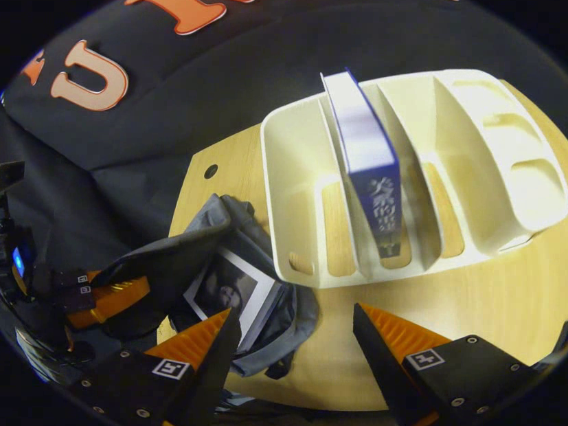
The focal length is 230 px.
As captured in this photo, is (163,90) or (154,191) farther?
(154,191)

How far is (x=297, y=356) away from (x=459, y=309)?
0.265 m

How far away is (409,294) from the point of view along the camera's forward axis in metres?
0.250

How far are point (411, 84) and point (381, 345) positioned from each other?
30.1 cm

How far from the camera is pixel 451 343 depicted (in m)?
0.060

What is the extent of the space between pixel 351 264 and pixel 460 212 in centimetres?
19.4

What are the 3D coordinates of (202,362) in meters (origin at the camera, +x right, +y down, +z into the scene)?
(-0.038, 0.077, 0.074)

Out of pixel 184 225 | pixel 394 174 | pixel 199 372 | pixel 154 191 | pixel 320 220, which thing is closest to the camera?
pixel 199 372

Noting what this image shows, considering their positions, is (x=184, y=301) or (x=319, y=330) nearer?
(x=319, y=330)

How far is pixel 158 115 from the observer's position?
21.06 inches

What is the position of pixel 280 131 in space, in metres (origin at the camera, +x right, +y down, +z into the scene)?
(-0.005, -0.131, 0.294)

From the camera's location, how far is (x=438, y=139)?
10.53 inches

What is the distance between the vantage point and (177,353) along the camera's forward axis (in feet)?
0.257

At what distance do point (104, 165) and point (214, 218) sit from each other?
76.1 centimetres

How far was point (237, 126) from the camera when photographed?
0.637m

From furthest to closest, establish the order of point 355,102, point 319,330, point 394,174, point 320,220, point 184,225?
point 184,225
point 320,220
point 319,330
point 355,102
point 394,174

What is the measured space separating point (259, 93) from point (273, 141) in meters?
0.322

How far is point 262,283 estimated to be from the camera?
327mm

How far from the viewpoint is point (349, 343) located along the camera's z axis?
0.868ft

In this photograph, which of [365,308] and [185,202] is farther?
[185,202]

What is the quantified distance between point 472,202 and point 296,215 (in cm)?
25.8

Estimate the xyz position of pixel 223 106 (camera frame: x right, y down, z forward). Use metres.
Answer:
(-0.171, -0.342, 0.544)

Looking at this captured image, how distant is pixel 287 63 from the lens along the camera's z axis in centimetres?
40.1
